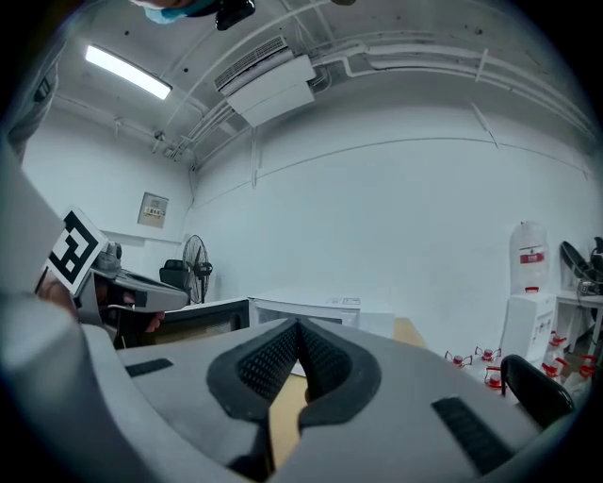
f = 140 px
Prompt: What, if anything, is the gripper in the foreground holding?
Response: The gripper does not appear to be holding anything.

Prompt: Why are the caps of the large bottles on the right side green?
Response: They are red, not green.

Prompt: Depth of the spot near 316,306 from the viewer? Give it in cm. Round it. Digits only.
Response: 36

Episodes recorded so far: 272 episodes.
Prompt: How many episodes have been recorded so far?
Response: A total of 272 episodes have been recorded so far.

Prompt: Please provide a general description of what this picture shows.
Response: A wide-angle view shows a gripper with dark textured fingers in a white-walled room with exposed ceiling pipes, a standing fan, and bottles with red caps on the right.

Prompt: Of the spot at pixel 216,179 and the spot near 196,323, which one is farther from the camera?
Response: spot at pixel 216,179

